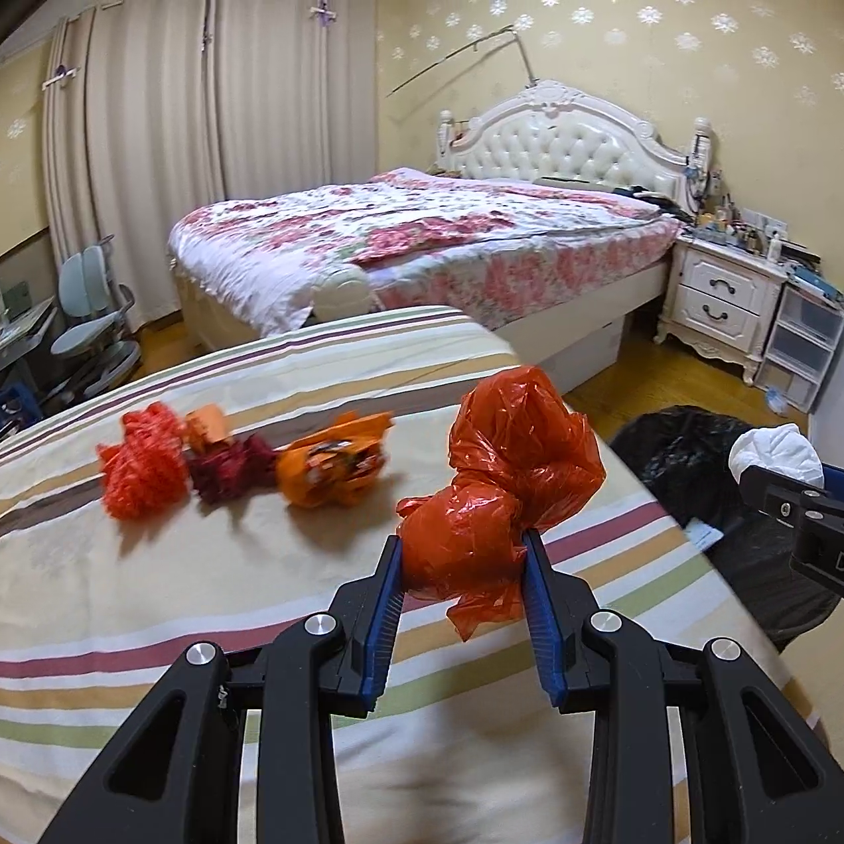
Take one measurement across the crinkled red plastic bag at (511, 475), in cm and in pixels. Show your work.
Actual size ~ 6.7 cm
Opposite edges: (434, 599), (560, 397)
Apparent size = sqrt((560 - 434)**2 + (599 - 397)**2) = 238 px
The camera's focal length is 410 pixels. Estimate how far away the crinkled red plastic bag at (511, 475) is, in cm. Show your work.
Distance = focal length * actual size / apparent size = 410 * 6.7 / 238 = 11.5 cm
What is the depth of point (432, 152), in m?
2.484
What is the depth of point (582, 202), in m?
1.353
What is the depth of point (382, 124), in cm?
242.6
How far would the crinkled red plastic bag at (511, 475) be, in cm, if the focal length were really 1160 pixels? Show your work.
Distance = focal length * actual size / apparent size = 1160 * 6.7 / 238 = 32.7 cm
